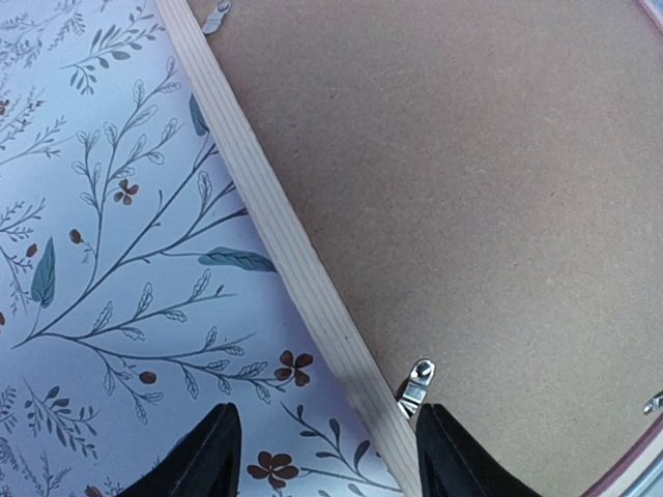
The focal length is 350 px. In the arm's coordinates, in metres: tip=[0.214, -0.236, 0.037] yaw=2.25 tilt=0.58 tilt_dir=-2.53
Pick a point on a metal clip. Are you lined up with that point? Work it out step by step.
Metal clip: at (410, 396)
Spot straight below the gripper: (325, 390)
Offset right in the image ~ 0.032 m
Offset up in the image ~ -0.003 m
Image right, in the arm's axes = (cos(yaw), sin(yaw)) = (cos(2.25), sin(2.25)) = (-0.628, 0.778)
Image up, in the arm's axes = (-sin(yaw), cos(yaw)) = (-0.778, -0.628)
Move = offset right * image right + offset up * image up = 0.032 * (-0.628, 0.778) + (-0.003) * (-0.778, -0.628) = (-0.018, 0.027) m
Target = tip + move = (0.214, -0.236) + (-0.018, 0.027) = (0.196, -0.209) m
Distance to move = sqrt((-0.018)**2 + 0.027**2) = 0.032 m
Lined up (within 0.02 m)? 0.032 >= 0.02, so no
